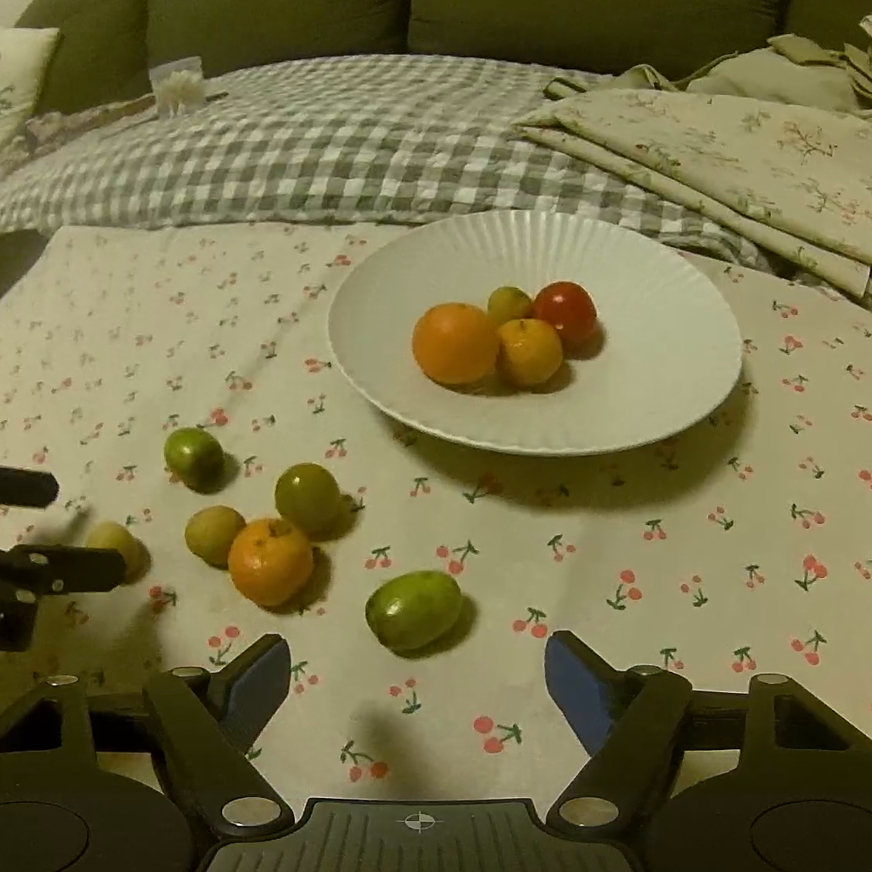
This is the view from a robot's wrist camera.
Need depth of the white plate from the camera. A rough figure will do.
27cm

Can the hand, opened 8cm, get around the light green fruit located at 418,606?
yes

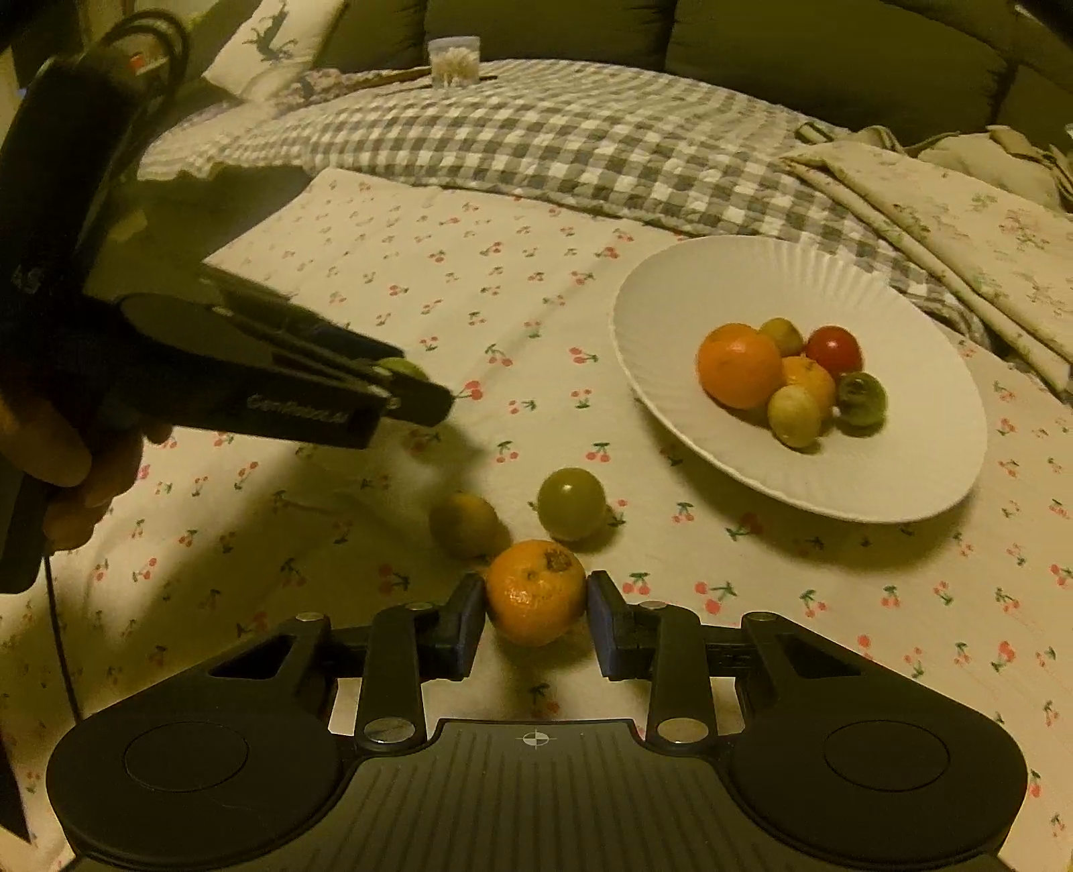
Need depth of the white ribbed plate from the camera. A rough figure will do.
18cm

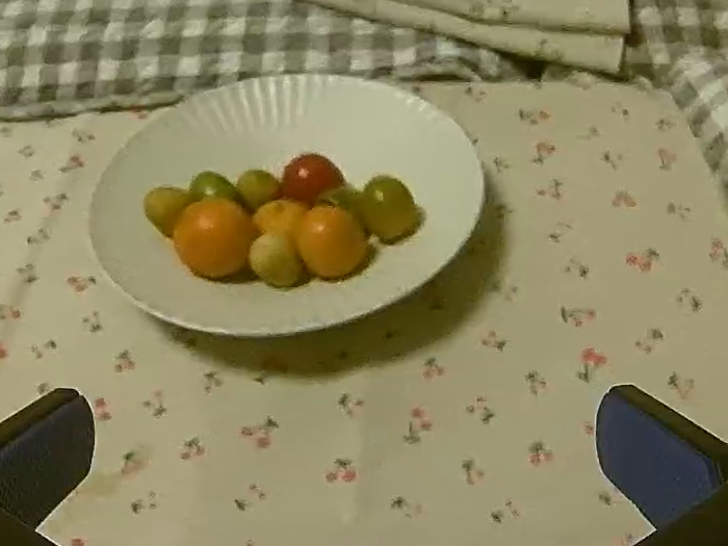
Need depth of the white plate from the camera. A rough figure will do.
46cm

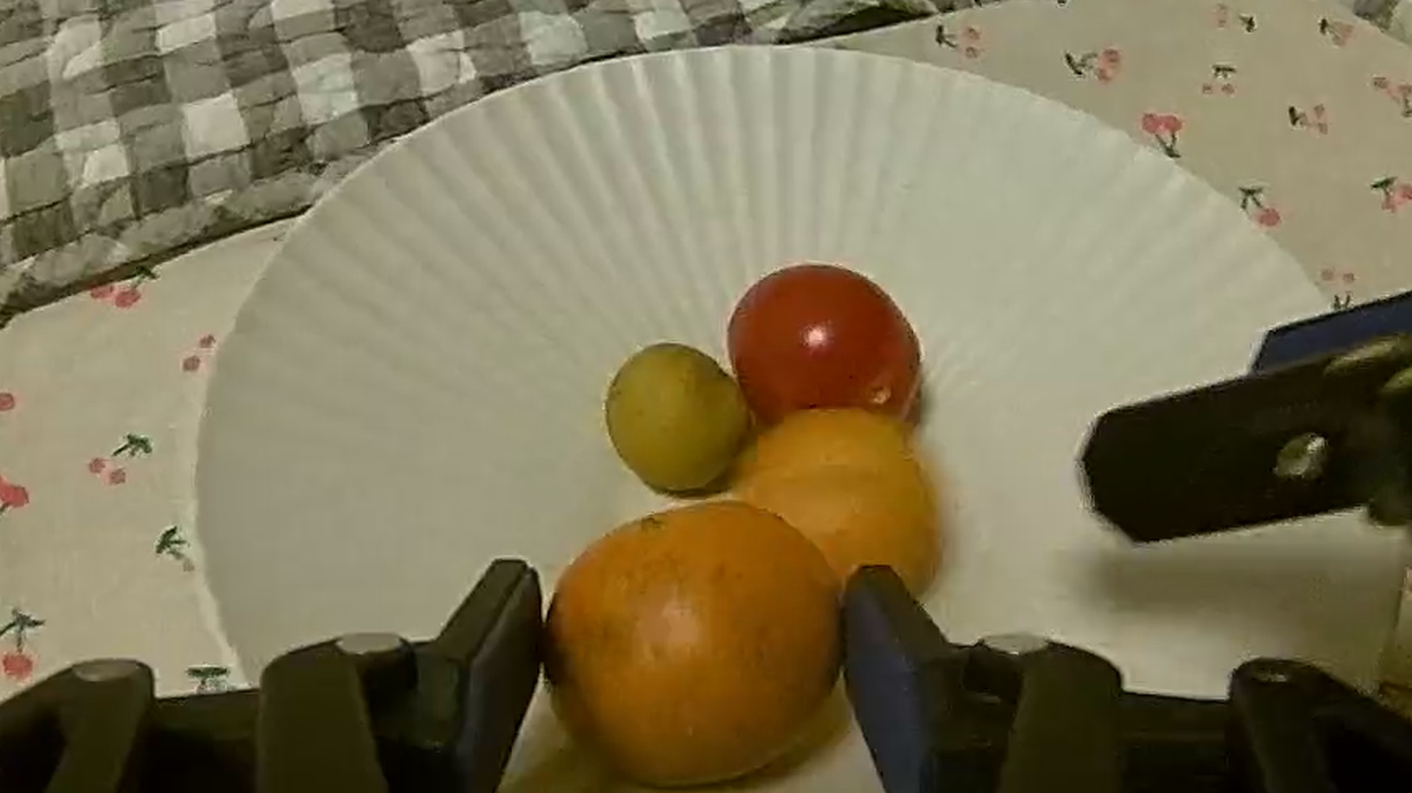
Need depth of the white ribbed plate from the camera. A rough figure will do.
22cm

